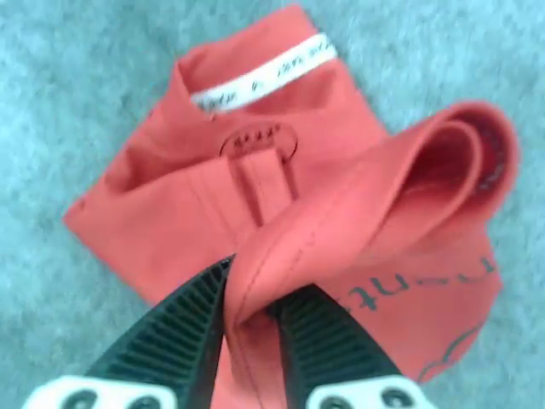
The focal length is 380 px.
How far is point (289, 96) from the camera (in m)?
0.17
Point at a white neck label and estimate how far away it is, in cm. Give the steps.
Position in the image: (260, 72)
Edges: (201, 108), (332, 44)
Apparent size = √((332 - 201)² + (108 - 44)²) = 146 px
Physical size ≈ 6.5 cm
Distance from the camera = focal length × physical size / apparent size = 380 × 6.5 / 146 = 16.9 cm
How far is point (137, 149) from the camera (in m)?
0.17
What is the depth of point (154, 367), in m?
0.08
